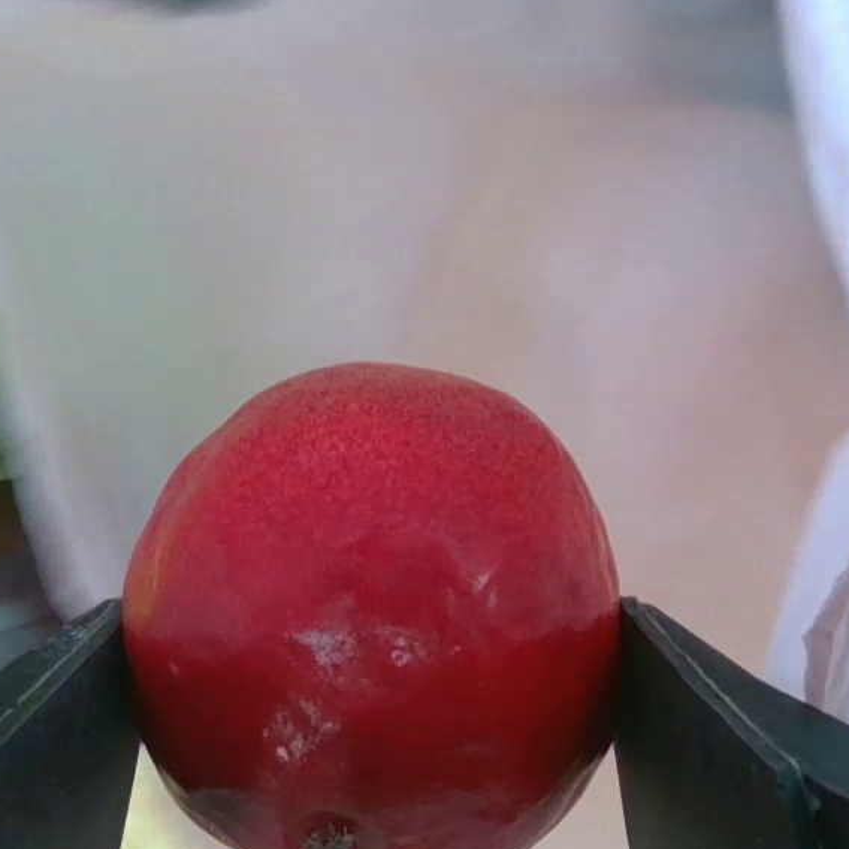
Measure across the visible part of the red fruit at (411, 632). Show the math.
Actual span ≈ 6.6 cm
Edge pixels: (122, 610), (614, 649)
Span in the image = √((614 − 122)² + (649 − 610)²) = 494 px
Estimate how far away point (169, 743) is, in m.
0.125
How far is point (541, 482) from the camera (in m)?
0.129
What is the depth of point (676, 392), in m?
0.266
